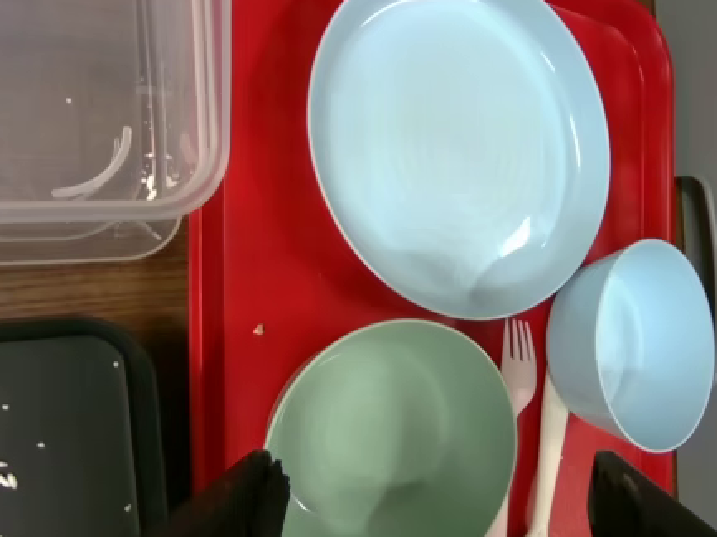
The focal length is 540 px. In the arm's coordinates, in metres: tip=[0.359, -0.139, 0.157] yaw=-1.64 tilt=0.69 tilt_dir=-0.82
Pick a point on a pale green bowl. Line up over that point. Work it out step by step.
Pale green bowl: pixel (391, 433)
Spot straight below the gripper: (254, 371)
Error right in the picture ≈ 0.068 m
Error up in the picture ≈ -0.034 m
Picture right, in the arm's axes = (cos(yaw), sin(yaw)) = (cos(-1.64), sin(-1.64)) = (-0.069, -0.998)
Picture up, in the arm's axes = (-sin(yaw), cos(yaw)) = (0.998, -0.069)
Move = error right × picture right + error up × picture up = 0.068 × (-0.069, -0.998) + (-0.034) × (0.998, -0.069) = (-0.039, -0.066) m
New position = tip + move = (0.359, -0.139) + (-0.039, -0.066) = (0.320, -0.205) m
Length of the move = √((-0.039)² + (-0.066)²) = 0.077 m
Lined up to begin with (within 0.02 m)? 0.077 ≥ 0.02, so no
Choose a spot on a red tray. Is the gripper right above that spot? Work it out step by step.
Red tray: pixel (280, 279)
Spot straight below the gripper: (254, 371)
Error right in the picture ≈ 0.010 m
Error up in the picture ≈ 0.042 m
Picture right, in the arm's axes = (cos(yaw), sin(yaw)) = (cos(-1.64), sin(-1.64)) = (-0.069, -0.998)
Picture up, in the arm's axes = (-sin(yaw), cos(yaw)) = (0.998, -0.069)
Move = error right × picture right + error up × picture up = 0.010 × (-0.069, -0.998) + 0.042 × (0.998, -0.069) = (0.041, -0.013) m
New position = tip + move = (0.359, -0.139) + (0.041, -0.013) = (0.400, -0.152) m
Length of the move = √(0.041² + (-0.013)²) = 0.043 m
Lined up (within 0.02 m)? 0.043 ≥ 0.02, so no
